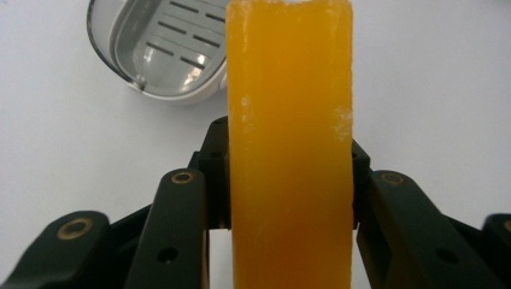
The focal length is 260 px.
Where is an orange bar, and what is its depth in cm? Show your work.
Location: (289, 36)
Opposite edges: (229, 144), (349, 144)
Span in the image = 349 - 229 = 120 px
Physical span: about 3.4 cm
Depth = focal length * physical span / span in the image = 260 * 3.4 / 120 = 7.4 cm
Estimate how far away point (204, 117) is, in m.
0.201
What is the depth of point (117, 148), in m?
0.199
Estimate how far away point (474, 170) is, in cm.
19.7
